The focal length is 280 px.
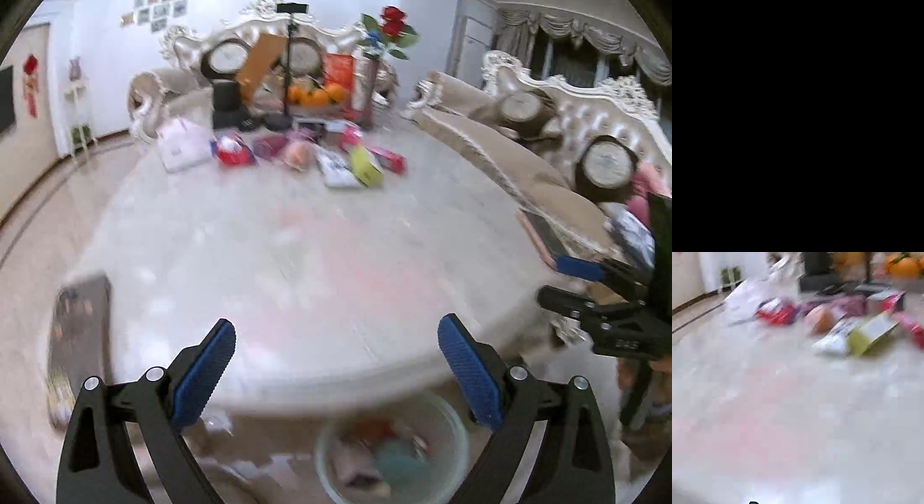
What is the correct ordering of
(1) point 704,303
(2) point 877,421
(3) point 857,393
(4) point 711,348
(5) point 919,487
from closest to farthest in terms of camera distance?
1. (5) point 919,487
2. (2) point 877,421
3. (3) point 857,393
4. (4) point 711,348
5. (1) point 704,303

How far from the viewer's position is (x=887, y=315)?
0.384 m

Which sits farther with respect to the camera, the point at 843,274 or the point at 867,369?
the point at 843,274

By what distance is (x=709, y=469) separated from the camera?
0.725ft

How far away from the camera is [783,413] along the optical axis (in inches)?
10.66

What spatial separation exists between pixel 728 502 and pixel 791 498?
5.0 centimetres

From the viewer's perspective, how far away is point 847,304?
496 millimetres

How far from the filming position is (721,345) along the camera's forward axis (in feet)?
1.560

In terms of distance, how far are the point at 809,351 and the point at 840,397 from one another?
12.7 cm

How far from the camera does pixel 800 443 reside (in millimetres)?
230

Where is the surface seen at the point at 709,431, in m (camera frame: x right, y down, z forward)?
(-0.092, 0.051, 0.268)

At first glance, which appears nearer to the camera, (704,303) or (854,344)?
(854,344)

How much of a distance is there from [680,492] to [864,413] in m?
0.182

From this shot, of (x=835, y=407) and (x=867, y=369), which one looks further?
(x=867, y=369)

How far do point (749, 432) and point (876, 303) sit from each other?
0.334m

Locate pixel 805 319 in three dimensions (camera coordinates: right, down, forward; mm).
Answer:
(11, -101, 470)

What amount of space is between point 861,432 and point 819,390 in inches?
3.23

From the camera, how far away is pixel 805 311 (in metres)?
0.491

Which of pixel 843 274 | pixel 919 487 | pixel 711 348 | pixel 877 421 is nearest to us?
pixel 919 487

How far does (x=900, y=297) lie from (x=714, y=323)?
0.404 metres

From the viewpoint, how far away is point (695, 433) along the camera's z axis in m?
0.270

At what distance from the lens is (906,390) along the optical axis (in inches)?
10.77

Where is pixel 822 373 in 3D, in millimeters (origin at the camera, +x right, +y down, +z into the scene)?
(29, -6, 328)
